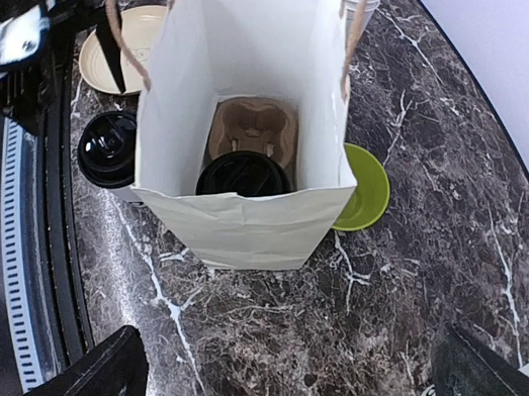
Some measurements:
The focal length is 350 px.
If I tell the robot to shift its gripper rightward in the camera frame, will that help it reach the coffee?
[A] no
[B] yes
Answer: A
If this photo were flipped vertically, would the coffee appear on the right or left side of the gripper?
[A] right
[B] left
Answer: B
